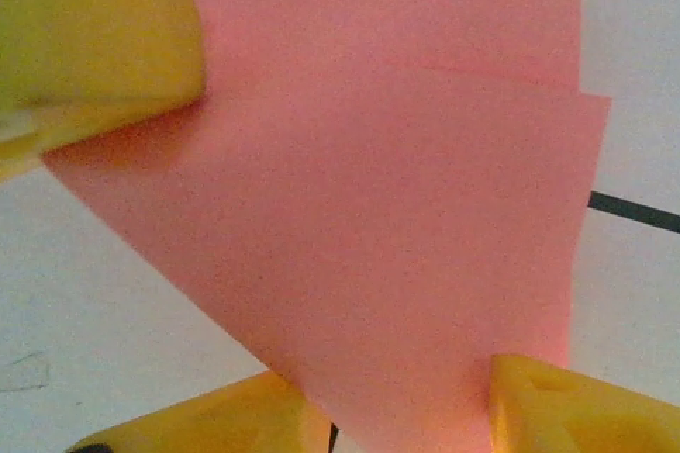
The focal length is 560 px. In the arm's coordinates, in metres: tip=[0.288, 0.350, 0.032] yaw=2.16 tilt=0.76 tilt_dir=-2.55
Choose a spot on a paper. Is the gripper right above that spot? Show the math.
Paper: at (366, 234)
Where the gripper would land: (407, 382)
Gap right in the image ≈ -0.008 m
Gap up in the image ≈ 0.029 m
Image right, in the arm's axes = (cos(yaw), sin(yaw)) = (cos(2.16), sin(2.16)) = (-0.556, 0.831)
Image up, in the arm's axes = (-sin(yaw), cos(yaw)) = (-0.831, -0.556)
Move = gap right × image right + gap up × image up = -0.008 × (-0.556, 0.831) + 0.029 × (-0.831, -0.556) = (-0.020, -0.023) m
Goal = tip + move = (0.288, 0.350) + (-0.020, -0.023) = (0.268, 0.327) m
Distance to move = √((-0.020)² + (-0.023)²) = 0.030 m
Lined up (within 0.02 m)? 0.030 ≥ 0.02, so no
